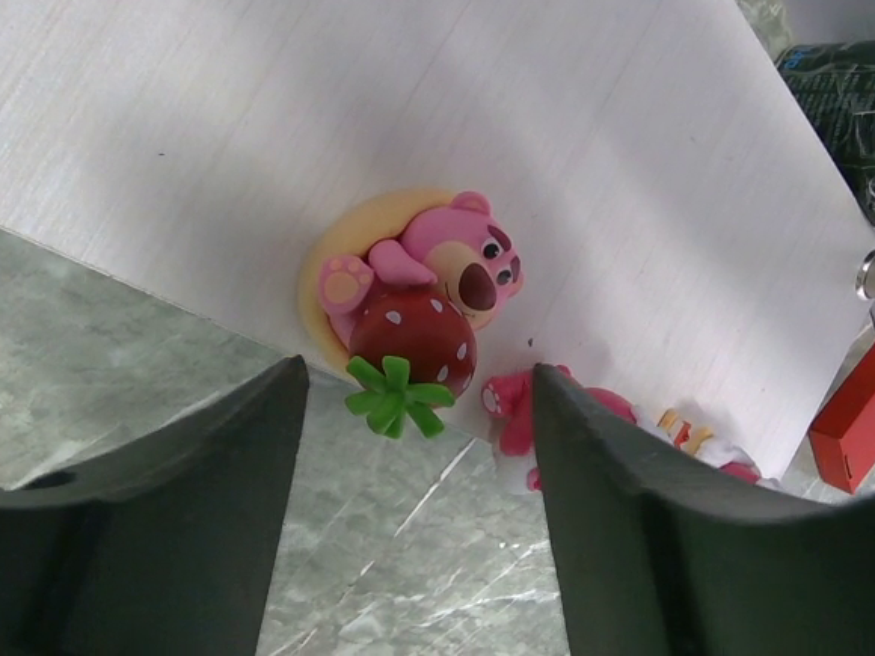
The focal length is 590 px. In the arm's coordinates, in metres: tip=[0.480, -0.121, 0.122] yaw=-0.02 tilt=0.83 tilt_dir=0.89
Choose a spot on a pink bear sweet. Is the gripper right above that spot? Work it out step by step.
Pink bear sweet: pixel (453, 249)
Where the gripper would land: (419, 367)
Error right in the image ≈ 0.013 m
Error up in the image ≈ 0.027 m
Image right, in the arm's axes = (cos(yaw), sin(yaw)) = (cos(-0.02), sin(-0.02)) = (1.000, -0.020)
Image up, in the arm's axes = (-sin(yaw), cos(yaw)) = (0.020, 1.000)
Move = error right × image right + error up × image up = 0.013 × (1.000, -0.020) + 0.027 × (0.020, 1.000) = (0.014, 0.027) m
Goal = tip + move = (0.480, -0.121) + (0.014, 0.027) = (0.494, -0.094) m
Length of the move = √(0.014² + 0.027²) = 0.030 m
Lined up (within 0.02 m)? 0.030 ≥ 0.02, so no
